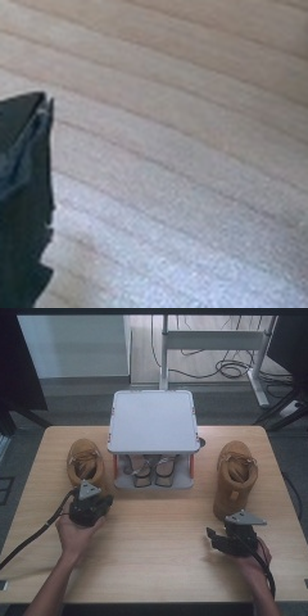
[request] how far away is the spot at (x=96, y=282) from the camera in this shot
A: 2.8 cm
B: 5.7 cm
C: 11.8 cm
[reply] C
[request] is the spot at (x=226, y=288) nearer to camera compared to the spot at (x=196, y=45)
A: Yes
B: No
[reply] A
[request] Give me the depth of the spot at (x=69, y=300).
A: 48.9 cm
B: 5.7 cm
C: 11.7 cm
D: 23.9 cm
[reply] C
